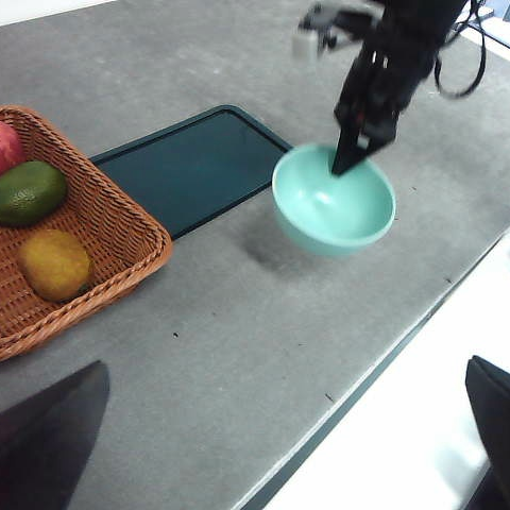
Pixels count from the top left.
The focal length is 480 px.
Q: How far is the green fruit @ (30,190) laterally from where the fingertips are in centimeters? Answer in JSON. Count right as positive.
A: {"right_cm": -25.7}
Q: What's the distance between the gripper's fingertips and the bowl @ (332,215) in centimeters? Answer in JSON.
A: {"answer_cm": 42.5}
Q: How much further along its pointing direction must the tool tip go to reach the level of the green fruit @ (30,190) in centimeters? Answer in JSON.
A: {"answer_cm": 36.6}
